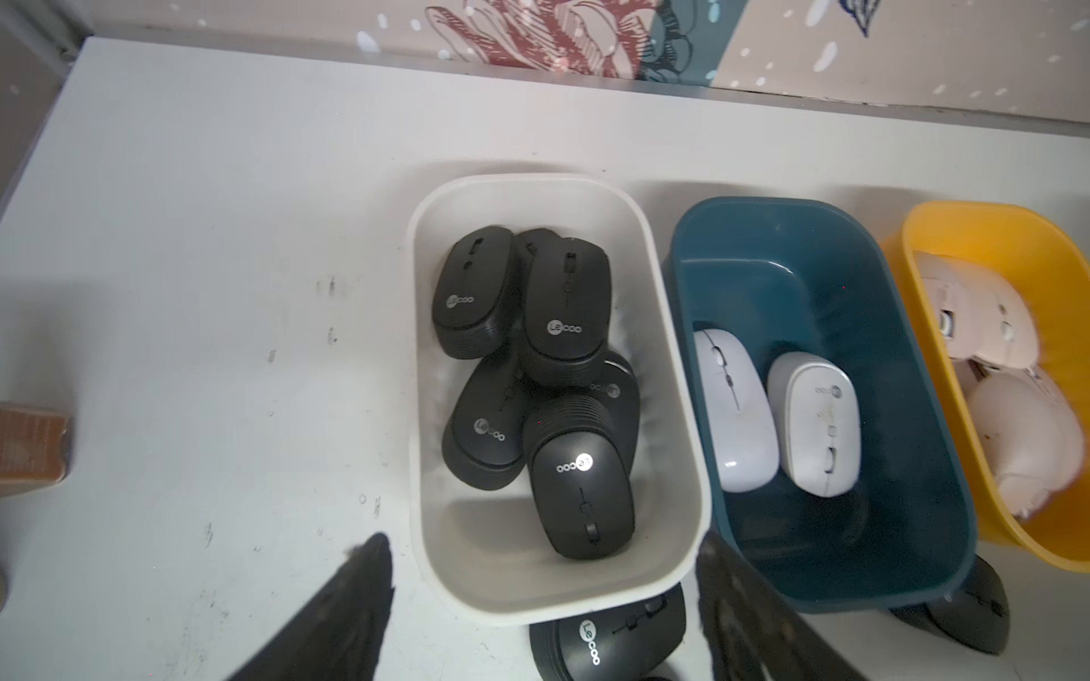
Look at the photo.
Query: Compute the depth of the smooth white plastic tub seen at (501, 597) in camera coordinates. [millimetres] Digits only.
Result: 198
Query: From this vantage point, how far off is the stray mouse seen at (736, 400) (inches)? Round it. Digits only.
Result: 11
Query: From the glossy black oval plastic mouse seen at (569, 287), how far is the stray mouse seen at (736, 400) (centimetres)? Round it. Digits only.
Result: 14
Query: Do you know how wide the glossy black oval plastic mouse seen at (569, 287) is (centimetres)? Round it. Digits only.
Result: 5
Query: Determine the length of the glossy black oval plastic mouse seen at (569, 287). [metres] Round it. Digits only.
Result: 0.10
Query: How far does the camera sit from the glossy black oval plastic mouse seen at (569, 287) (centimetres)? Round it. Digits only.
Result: 25
